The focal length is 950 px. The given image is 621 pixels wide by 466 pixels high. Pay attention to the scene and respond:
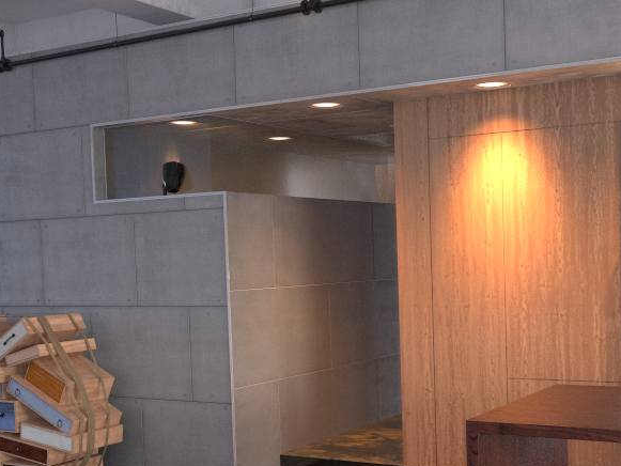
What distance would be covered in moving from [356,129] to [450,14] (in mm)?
2271

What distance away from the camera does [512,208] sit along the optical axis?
609cm

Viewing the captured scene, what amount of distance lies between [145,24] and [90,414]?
362cm

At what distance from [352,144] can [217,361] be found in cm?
271

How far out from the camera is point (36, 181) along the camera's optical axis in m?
7.84

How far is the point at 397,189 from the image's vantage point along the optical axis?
657 cm

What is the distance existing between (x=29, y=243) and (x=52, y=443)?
189 centimetres

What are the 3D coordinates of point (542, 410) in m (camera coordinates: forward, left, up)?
(4.00, -1.00, -0.77)

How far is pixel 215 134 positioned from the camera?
7.05 metres

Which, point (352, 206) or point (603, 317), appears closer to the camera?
point (603, 317)

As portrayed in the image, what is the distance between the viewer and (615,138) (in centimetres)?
572

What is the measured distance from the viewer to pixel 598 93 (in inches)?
228

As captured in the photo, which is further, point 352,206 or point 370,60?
point 352,206

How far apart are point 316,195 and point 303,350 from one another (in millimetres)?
1399

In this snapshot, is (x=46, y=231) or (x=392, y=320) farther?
(x=392, y=320)

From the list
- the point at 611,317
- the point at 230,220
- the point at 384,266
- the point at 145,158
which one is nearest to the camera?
the point at 611,317

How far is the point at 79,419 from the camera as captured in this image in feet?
21.7

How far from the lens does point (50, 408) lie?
6.70 m

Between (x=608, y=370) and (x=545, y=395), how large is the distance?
1.50m

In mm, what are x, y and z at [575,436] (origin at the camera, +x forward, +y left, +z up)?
(3586, -1036, -794)

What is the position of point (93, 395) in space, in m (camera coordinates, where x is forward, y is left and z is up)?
(6.97, 1.57, -1.19)

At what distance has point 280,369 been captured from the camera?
23.8ft

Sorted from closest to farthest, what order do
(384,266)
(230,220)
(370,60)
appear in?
(370,60)
(230,220)
(384,266)
